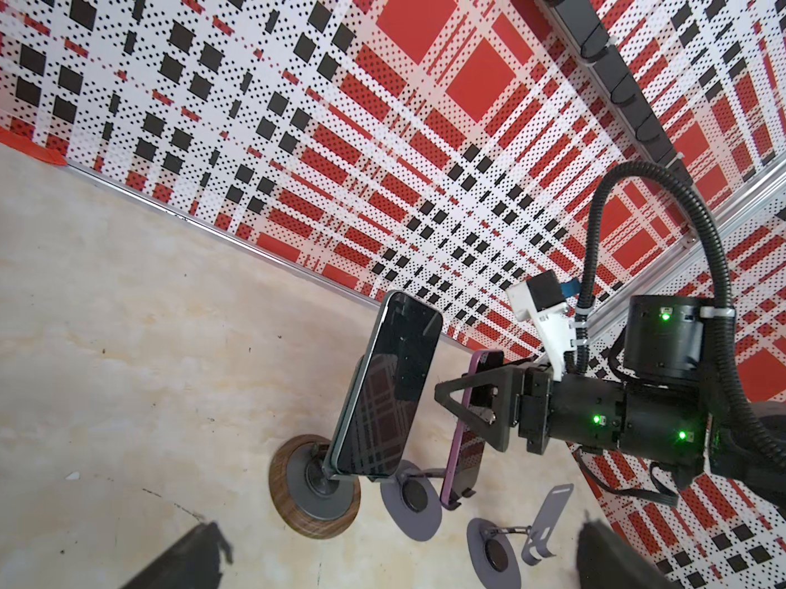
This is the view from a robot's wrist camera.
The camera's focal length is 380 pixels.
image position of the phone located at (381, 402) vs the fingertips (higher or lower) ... Higher
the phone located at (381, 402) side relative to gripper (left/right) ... Left
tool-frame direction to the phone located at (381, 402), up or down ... Down
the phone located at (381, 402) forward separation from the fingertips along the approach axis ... 19.2cm
